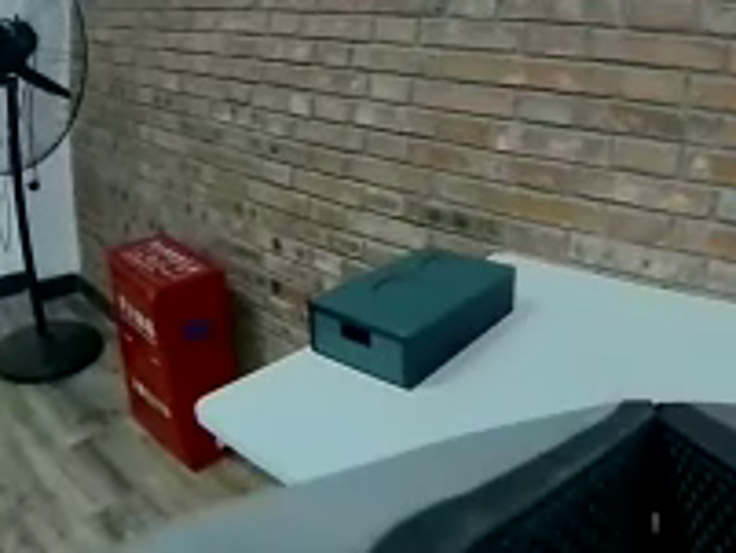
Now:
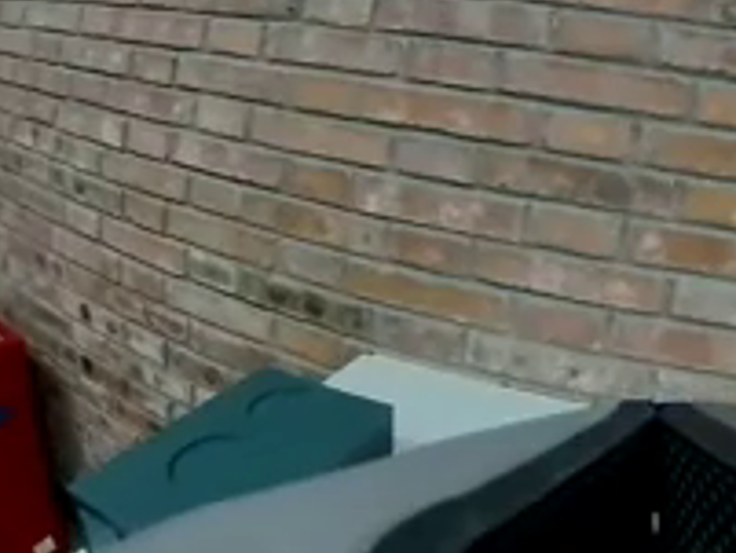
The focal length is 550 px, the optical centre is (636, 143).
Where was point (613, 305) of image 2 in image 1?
[674, 211]
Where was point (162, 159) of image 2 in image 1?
[344, 122]
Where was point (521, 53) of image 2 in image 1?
[603, 30]
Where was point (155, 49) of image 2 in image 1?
[334, 42]
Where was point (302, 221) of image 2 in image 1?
[451, 160]
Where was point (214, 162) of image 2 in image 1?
[385, 122]
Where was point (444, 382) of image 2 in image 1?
[553, 272]
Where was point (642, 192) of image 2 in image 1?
[693, 127]
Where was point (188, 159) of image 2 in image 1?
[365, 120]
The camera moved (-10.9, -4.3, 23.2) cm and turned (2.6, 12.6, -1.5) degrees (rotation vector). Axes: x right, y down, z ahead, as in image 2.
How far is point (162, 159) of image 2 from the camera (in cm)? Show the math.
Same point in image 1: (344, 122)
Lens distortion: too large to triangulate
Depth: about 71.3 cm
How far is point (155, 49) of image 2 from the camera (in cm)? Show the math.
Same point in image 1: (334, 42)
Lens distortion: too large to triangulate
Depth: about 71.0 cm
